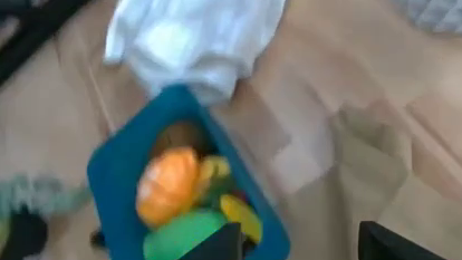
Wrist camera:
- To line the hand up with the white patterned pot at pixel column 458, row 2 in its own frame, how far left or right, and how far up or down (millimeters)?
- Right: 126 mm and up: 81 mm
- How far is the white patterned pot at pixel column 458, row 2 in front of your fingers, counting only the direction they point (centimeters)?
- 19.4 cm
